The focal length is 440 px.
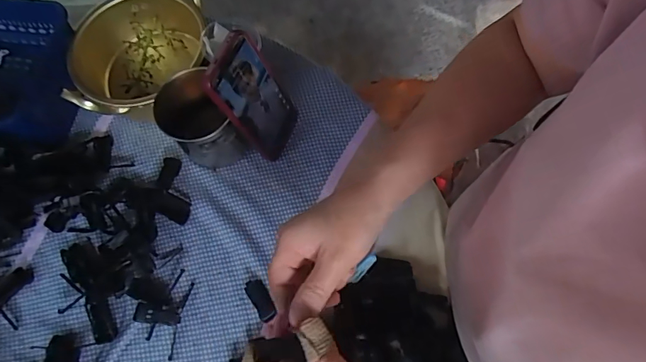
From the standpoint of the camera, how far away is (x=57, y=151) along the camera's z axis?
559 mm

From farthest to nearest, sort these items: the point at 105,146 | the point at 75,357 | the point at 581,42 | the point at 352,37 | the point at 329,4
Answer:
1. the point at 329,4
2. the point at 352,37
3. the point at 105,146
4. the point at 75,357
5. the point at 581,42

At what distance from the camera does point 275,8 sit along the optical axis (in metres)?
1.66

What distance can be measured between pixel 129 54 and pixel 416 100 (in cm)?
64.0

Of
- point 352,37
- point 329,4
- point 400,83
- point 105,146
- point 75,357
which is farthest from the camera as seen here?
point 329,4

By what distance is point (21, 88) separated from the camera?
0.64m

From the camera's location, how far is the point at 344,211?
1.007 ft

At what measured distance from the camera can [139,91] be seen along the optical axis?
0.59m

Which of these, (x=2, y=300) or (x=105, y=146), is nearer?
(x=2, y=300)

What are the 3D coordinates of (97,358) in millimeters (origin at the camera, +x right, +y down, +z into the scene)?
(-251, 198, 492)

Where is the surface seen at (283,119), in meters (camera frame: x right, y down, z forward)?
(-0.049, -0.076, 0.551)

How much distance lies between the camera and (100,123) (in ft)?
1.97

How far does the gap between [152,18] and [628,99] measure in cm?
60.7

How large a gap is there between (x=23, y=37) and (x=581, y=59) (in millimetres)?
695

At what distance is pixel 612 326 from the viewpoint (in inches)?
7.47

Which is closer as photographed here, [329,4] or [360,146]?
[360,146]

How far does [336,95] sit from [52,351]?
17.92 inches

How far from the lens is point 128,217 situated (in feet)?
1.80

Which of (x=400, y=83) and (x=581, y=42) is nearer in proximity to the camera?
(x=581, y=42)

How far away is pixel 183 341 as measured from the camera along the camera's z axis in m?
0.49

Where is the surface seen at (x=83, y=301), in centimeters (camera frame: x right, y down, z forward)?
(-27.3, 13.8, 50.6)

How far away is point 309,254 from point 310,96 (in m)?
0.32

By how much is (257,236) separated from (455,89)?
0.29m
